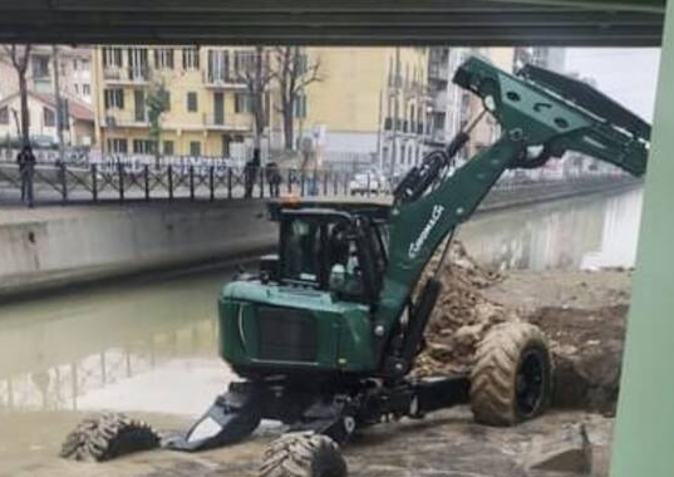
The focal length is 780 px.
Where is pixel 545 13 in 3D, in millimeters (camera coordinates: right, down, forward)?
(3536, -3824, 13157)

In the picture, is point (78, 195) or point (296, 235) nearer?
point (296, 235)

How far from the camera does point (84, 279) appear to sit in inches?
737

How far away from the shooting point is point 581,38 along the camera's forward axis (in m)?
15.7

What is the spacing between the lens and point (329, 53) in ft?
169

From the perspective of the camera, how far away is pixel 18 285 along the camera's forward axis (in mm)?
16772

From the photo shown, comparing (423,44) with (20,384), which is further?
(423,44)

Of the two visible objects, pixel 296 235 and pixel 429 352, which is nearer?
pixel 296 235

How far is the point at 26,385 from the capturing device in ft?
36.9

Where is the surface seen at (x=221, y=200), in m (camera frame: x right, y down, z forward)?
(-3.73, -1.24, 24.99)

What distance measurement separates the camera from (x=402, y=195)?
297 inches

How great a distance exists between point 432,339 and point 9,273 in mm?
10207

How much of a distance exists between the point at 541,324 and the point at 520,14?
537cm

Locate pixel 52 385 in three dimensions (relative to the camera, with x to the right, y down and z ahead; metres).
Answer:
(-4.14, 2.14, 11.26)

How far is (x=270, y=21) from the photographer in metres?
15.6

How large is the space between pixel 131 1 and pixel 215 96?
1679 inches

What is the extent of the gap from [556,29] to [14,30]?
13270mm

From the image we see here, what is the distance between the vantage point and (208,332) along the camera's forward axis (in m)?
15.4

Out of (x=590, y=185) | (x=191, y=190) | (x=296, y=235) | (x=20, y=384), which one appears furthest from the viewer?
(x=590, y=185)

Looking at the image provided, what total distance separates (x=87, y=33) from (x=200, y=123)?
38167mm

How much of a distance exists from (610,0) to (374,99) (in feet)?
137

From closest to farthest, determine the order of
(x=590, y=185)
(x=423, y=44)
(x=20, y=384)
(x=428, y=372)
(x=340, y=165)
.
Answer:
(x=428, y=372) < (x=20, y=384) < (x=423, y=44) < (x=340, y=165) < (x=590, y=185)

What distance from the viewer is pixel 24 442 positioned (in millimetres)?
8316
